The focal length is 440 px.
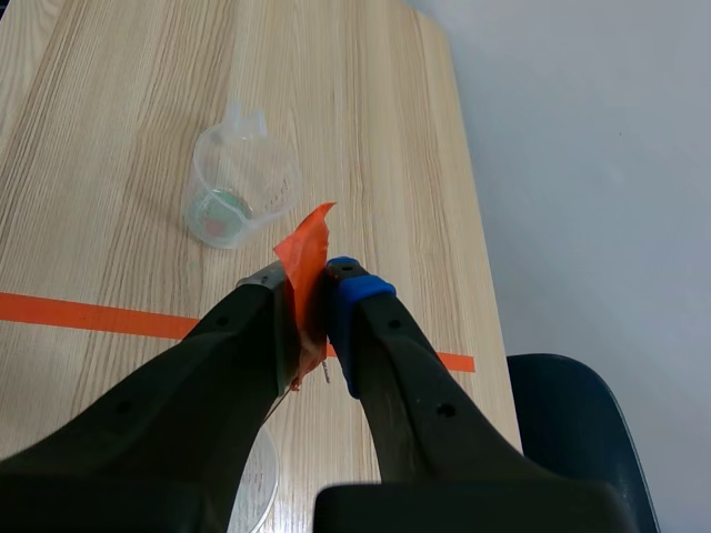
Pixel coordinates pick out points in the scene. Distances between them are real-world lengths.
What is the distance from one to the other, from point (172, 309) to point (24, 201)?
0.459ft

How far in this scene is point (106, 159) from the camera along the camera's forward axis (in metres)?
0.386

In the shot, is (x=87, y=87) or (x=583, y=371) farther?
(x=583, y=371)

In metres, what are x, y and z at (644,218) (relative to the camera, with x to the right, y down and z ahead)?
(0.586, -0.094, 0.891)

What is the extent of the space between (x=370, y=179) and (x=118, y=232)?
307mm

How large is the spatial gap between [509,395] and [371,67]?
51.3 centimetres

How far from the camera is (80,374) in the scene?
0.316 metres

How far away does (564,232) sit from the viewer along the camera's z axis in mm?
999

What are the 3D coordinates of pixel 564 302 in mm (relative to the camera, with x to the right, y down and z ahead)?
(529, 101, 1129)

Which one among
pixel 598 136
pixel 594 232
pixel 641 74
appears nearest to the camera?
pixel 641 74

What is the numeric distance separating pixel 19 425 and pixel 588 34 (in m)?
0.913

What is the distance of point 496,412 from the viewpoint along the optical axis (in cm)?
53.4

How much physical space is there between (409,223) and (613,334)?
2.771 feet

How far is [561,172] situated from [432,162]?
409 mm

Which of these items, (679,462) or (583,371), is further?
(679,462)

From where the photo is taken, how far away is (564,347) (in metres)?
1.233

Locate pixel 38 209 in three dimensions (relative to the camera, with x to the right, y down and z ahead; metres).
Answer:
(-0.258, -0.043, 0.342)

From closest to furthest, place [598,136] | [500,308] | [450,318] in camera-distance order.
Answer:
[450,318] → [598,136] → [500,308]

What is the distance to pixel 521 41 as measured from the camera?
788 millimetres

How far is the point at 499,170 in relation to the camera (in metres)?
0.974

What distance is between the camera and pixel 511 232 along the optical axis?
1066 mm

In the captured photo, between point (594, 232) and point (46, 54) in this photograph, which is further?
point (594, 232)

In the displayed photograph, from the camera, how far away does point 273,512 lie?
1.158ft
